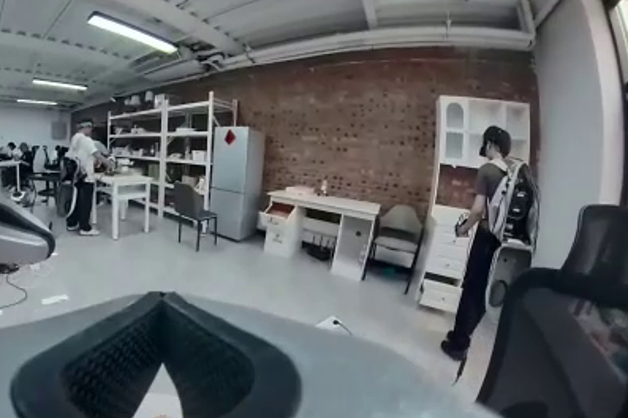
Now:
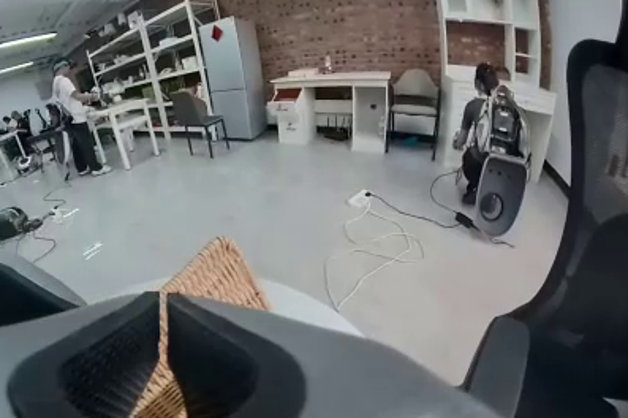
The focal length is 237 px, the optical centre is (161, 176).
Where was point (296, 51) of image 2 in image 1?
[297, 168]
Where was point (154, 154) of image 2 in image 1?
[143, 230]
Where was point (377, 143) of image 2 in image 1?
[355, 269]
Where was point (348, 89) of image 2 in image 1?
[338, 215]
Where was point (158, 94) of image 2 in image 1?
[163, 173]
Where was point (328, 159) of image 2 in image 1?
[306, 277]
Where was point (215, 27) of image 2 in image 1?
[230, 132]
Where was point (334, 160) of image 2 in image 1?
[311, 279]
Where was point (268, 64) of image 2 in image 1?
[269, 174]
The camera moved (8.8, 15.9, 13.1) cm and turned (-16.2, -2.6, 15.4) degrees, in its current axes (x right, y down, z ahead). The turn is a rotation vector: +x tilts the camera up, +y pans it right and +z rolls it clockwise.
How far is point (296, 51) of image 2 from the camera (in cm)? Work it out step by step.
In image 1: (297, 168)
Lens distortion: too large to triangulate
Estimated depth ≈ 249.5 cm
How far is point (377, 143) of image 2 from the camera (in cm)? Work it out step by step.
In image 1: (355, 269)
Lens distortion: too large to triangulate
Estimated depth ≈ 188.8 cm
